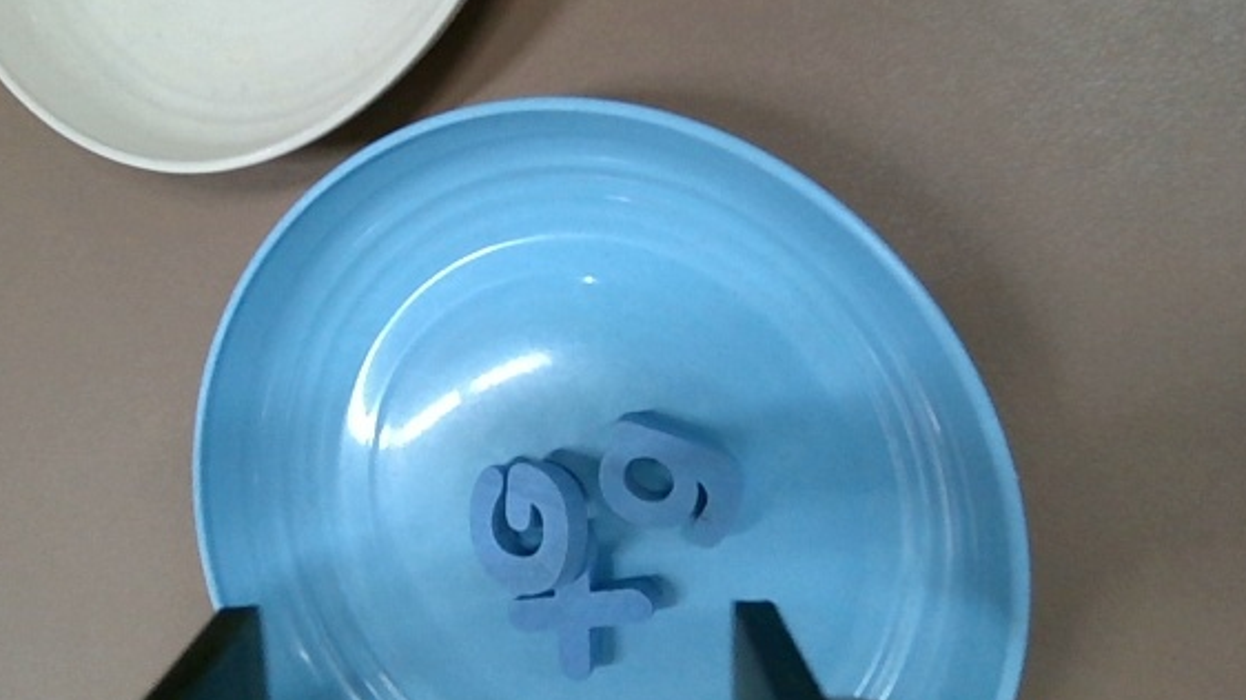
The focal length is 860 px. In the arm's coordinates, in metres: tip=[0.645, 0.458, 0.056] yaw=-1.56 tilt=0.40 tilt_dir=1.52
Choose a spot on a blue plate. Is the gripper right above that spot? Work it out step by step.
Blue plate: pixel (355, 351)
Going straight down, the gripper lands at: (571, 553)
Offset right in the picture ≈ -0.066 m
Offset up in the picture ≈ 0.043 m
Picture right, in the arm's axes = (cos(yaw), sin(yaw)) = (cos(-1.56), sin(-1.56)) = (0.011, -1.000)
Picture up, in the arm's axes = (-sin(yaw), cos(yaw)) = (1.000, 0.011)
Move = offset right × picture right + offset up × picture up = -0.066 × (0.011, -1.000) + 0.043 × (1.000, 0.011) = (0.042, 0.066) m
New position = tip + move = (0.645, 0.458) + (0.042, 0.066) = (0.687, 0.524) m
Distance to move = √(0.042² + 0.066²) = 0.078 m
Lined up (within 0.02 m)? 0.078 ≥ 0.02, so no
